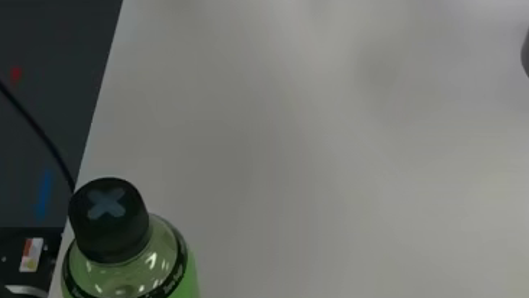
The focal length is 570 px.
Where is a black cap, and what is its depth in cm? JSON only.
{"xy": [100, 219], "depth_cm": 22.3}
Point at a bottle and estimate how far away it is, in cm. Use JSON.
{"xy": [132, 285], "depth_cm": 24.7}
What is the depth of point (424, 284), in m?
0.45
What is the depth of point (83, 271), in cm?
24.7
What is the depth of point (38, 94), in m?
1.59
